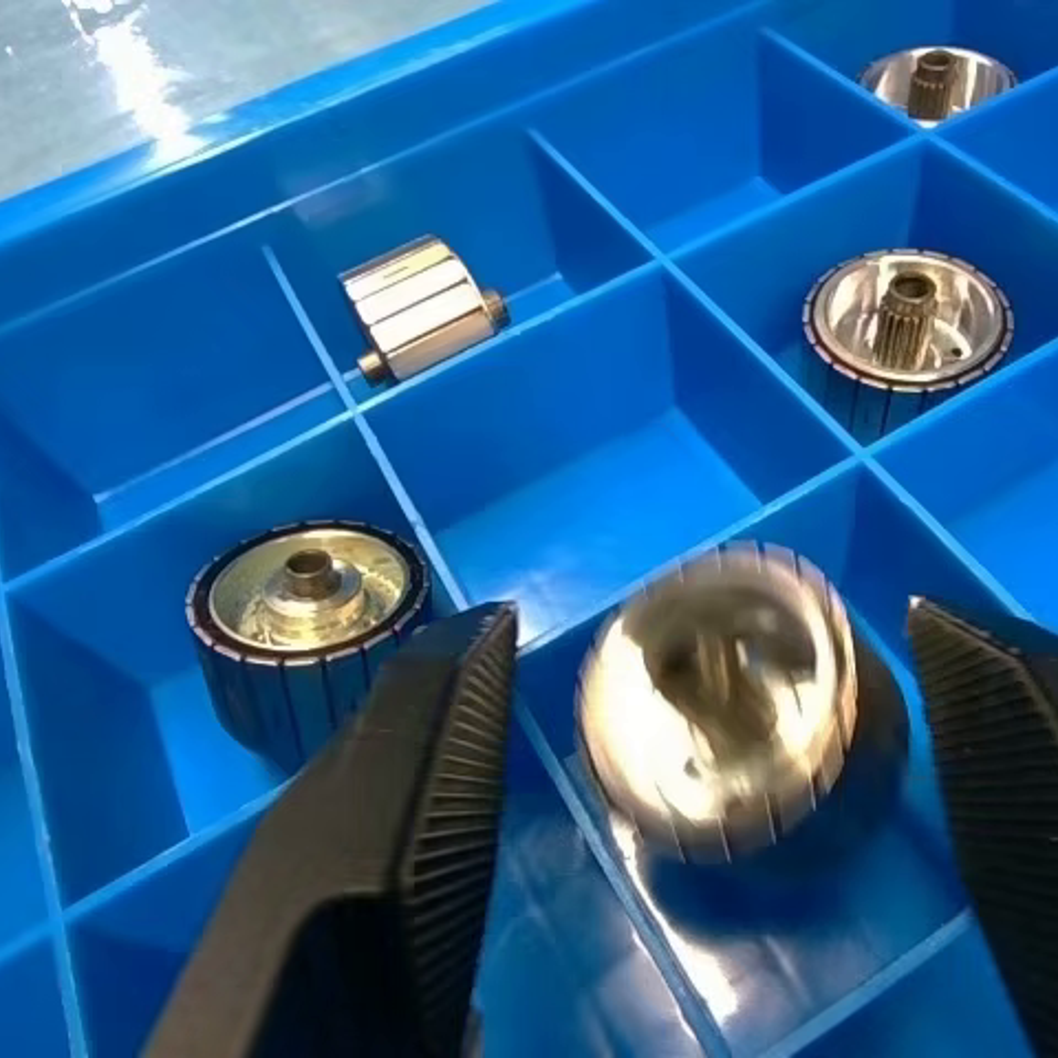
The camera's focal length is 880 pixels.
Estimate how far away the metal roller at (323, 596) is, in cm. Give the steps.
True size ~ 3.5 cm
Edge pixels: (215, 705), (386, 533)
Apparent size = sqrt((386 - 215)**2 + (705 - 533)**2) = 243 px
Depth = focal length * true size / apparent size = 880 * 3.5 / 243 = 12.7 cm
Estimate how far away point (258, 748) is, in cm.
13.2
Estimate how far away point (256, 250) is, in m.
0.158
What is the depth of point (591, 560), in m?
0.156
